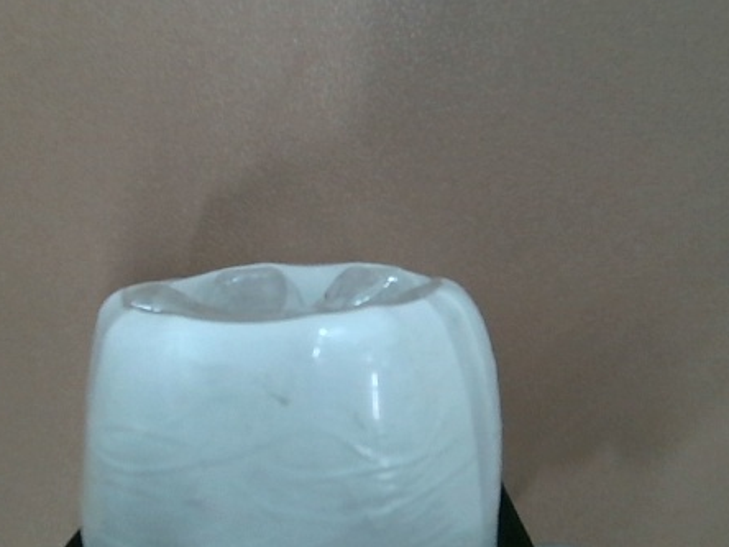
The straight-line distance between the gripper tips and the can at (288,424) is 5.8 cm.
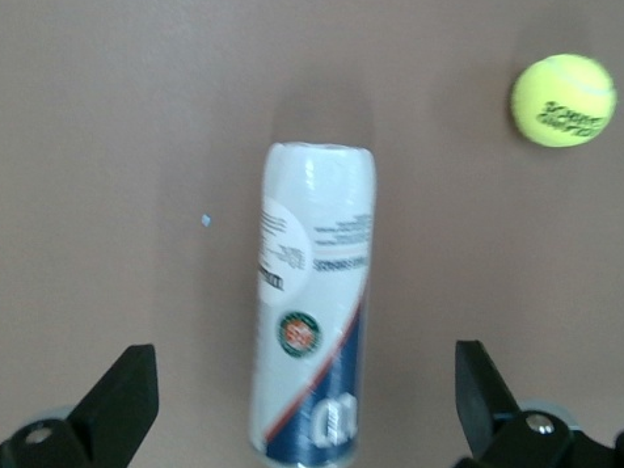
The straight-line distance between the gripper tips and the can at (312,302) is 15.5 cm.
